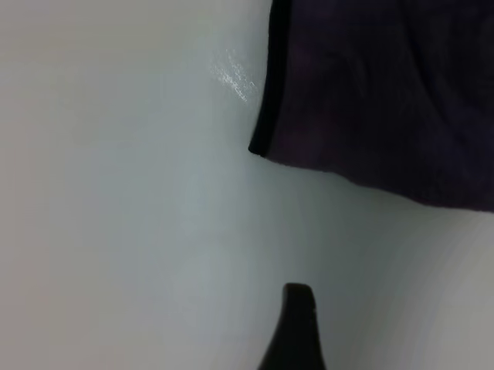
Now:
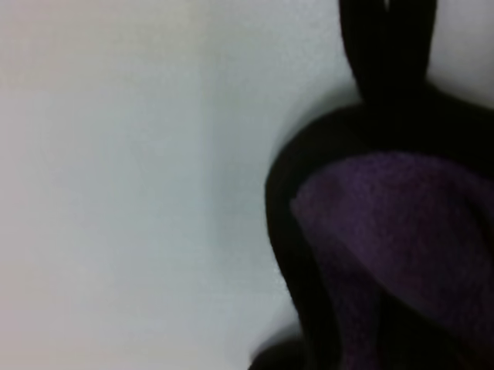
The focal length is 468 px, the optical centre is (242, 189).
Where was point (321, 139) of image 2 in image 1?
out of view
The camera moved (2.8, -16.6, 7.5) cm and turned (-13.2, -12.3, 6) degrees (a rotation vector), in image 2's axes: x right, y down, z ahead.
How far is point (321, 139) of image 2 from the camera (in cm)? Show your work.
Same point in image 1: out of view, so can't triangulate
Depth ≈ 11.3 cm
